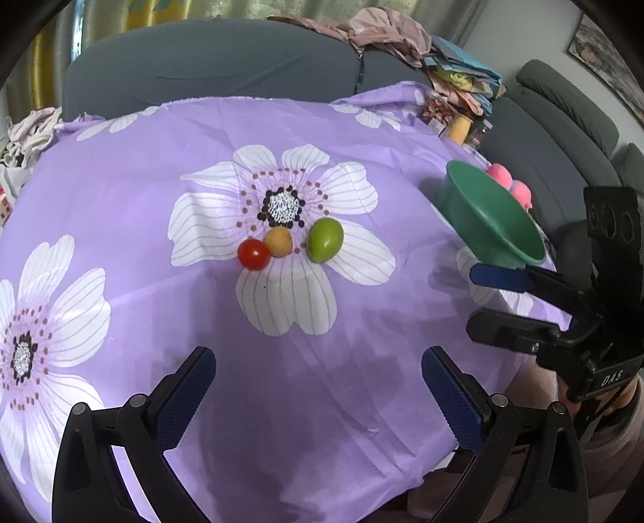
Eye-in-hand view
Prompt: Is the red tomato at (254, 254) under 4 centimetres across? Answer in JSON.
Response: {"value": true}

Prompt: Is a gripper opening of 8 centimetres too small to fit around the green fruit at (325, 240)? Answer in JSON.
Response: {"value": false}

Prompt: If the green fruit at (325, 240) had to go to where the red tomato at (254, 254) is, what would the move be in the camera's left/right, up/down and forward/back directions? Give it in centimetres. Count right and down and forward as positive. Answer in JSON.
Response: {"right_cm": -5.8, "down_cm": 1.3, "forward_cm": -2.2}

